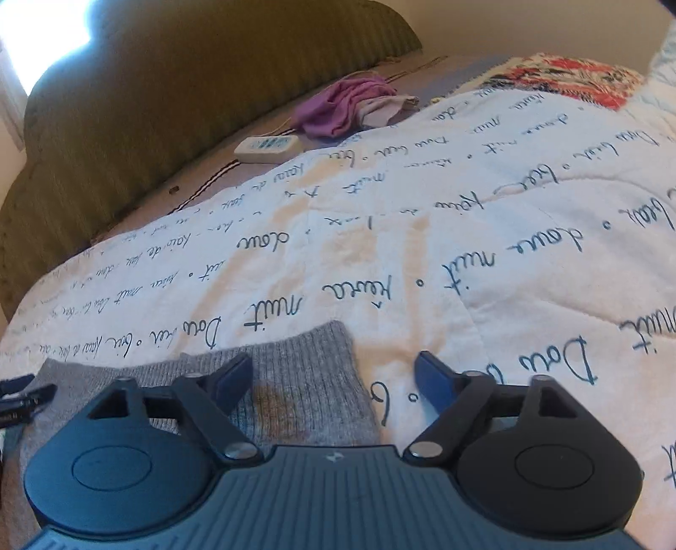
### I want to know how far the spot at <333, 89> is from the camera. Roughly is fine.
56 cm

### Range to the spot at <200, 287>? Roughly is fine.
25 cm

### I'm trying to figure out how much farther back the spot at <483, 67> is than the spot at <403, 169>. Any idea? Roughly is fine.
48 cm

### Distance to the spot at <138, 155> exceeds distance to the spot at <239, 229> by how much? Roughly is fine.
43 cm

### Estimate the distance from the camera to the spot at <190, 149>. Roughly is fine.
83 cm

